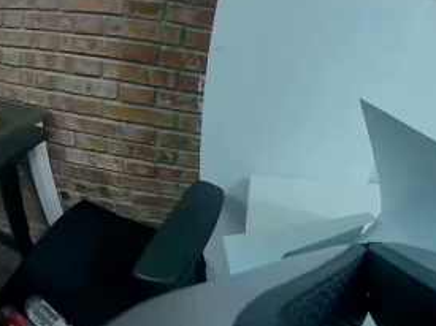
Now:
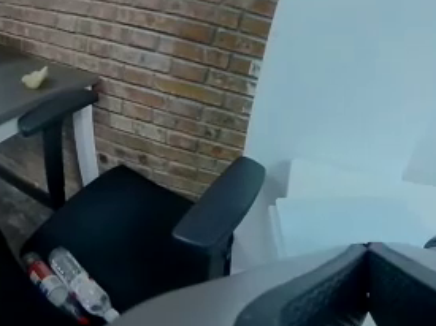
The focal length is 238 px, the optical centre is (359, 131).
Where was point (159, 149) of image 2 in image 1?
[118, 179]
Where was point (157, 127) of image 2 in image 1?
[113, 156]
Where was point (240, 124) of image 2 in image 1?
[195, 144]
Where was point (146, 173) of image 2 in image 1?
[109, 205]
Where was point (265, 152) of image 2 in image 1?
[224, 172]
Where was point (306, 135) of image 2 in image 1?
[262, 150]
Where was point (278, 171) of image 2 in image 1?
[238, 190]
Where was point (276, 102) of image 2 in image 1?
[225, 119]
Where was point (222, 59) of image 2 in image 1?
[169, 78]
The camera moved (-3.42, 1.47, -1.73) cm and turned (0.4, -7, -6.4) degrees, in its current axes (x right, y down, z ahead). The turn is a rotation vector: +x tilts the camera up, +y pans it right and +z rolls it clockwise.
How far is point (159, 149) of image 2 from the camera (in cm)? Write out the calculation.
In image 1: (118, 179)
Lens distortion: too large to triangulate
Estimated depth ~ 67.8 cm
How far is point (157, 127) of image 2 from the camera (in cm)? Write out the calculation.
In image 1: (113, 156)
Lens distortion: too large to triangulate
Estimated depth ~ 65.2 cm
